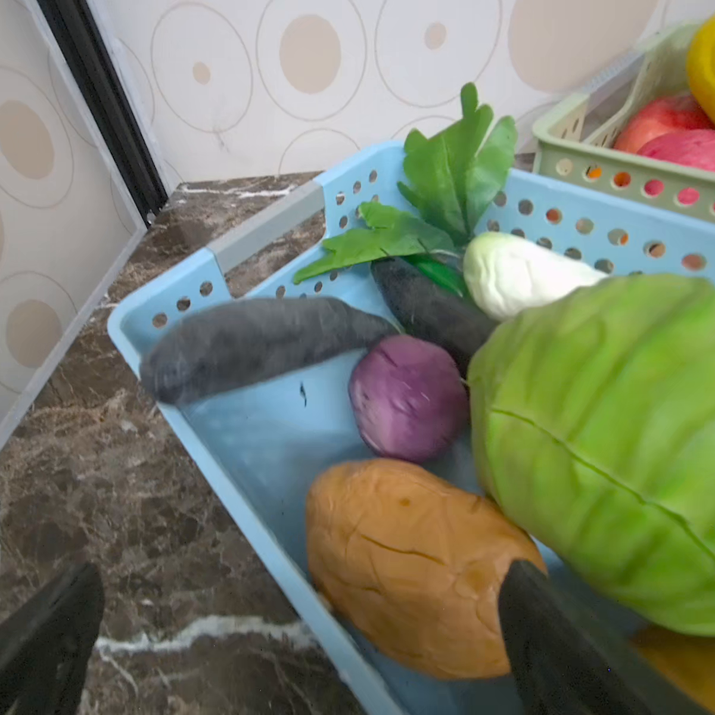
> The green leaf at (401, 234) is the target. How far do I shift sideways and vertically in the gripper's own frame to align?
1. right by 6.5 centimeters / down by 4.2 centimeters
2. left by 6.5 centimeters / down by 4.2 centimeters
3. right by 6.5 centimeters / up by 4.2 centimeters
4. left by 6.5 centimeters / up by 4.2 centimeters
3.
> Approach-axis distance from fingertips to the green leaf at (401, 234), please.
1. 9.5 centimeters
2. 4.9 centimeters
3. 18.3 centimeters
3.
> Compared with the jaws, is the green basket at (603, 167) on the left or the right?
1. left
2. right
2.
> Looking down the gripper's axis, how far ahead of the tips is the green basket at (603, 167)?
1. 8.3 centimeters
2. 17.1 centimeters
2.
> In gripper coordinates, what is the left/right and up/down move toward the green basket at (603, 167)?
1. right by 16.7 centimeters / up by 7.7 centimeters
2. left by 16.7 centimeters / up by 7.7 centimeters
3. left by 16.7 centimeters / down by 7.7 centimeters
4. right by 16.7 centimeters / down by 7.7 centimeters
1.
